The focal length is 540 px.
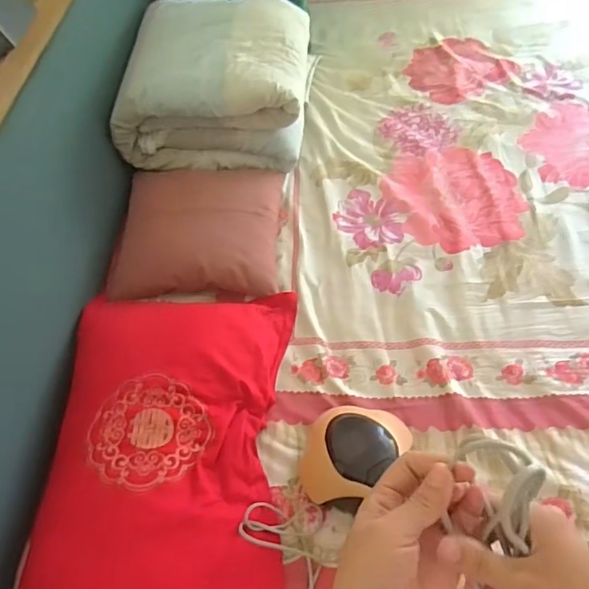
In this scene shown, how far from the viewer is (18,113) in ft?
3.31

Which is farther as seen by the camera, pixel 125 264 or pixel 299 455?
pixel 125 264

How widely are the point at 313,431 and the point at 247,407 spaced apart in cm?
12.9

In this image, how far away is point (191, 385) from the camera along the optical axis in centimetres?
96.6

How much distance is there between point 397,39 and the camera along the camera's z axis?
1771 mm

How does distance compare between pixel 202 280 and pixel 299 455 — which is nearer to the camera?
pixel 299 455

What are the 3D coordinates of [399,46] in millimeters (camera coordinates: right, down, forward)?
(335, -792, 1742)

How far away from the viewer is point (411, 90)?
5.231 ft

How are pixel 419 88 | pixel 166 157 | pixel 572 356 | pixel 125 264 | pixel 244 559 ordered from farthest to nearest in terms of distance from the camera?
pixel 419 88
pixel 166 157
pixel 125 264
pixel 572 356
pixel 244 559

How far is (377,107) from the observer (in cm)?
156.4

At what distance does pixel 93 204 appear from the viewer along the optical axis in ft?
3.94

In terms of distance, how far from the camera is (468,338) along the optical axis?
42.45 inches

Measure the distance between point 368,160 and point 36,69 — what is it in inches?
31.12

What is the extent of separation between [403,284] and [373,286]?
6.6cm

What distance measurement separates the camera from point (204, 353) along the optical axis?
1.00m

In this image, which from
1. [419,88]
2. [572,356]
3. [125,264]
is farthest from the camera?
[419,88]

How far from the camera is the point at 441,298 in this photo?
113.8 cm

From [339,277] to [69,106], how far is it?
0.69 metres

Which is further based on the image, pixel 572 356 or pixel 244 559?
pixel 572 356

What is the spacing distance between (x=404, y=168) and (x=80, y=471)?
103.4 centimetres

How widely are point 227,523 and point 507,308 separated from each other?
70.7cm

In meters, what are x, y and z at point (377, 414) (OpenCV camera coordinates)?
(0.146, 0.211, 0.934)

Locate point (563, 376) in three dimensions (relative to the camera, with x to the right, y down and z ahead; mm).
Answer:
(512, 157, 1008)
